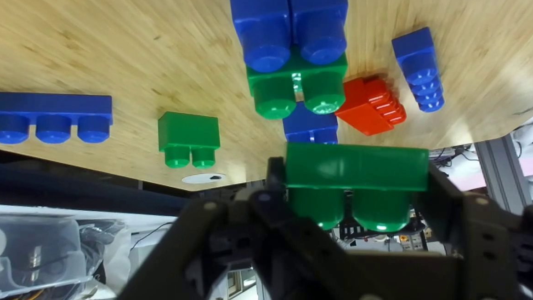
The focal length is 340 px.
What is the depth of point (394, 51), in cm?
31.0
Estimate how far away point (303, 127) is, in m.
0.391
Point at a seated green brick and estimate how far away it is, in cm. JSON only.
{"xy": [187, 131], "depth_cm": 37.5}
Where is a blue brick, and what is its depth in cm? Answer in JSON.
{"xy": [309, 128], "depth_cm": 39.0}
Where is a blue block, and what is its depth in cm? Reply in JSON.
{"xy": [54, 112], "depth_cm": 29.5}
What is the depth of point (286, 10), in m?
0.177
